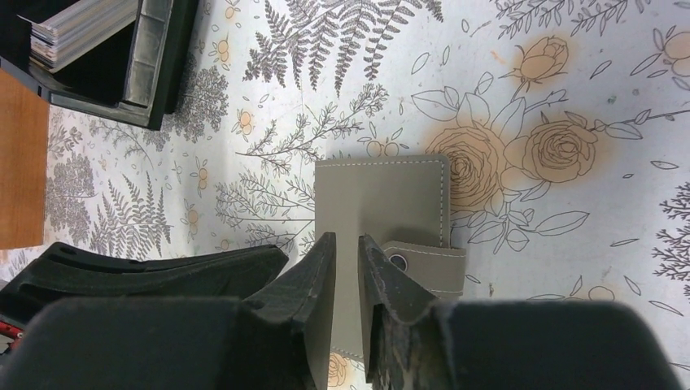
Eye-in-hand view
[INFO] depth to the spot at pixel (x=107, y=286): 6 inches
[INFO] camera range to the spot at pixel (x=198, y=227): 11 inches
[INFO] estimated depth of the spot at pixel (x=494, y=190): 6 inches
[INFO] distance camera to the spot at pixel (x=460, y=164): 7 inches
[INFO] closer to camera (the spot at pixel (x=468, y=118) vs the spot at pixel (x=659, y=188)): the spot at pixel (x=659, y=188)
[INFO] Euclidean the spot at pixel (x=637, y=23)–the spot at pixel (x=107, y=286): 10 inches
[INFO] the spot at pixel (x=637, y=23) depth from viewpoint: 5 inches
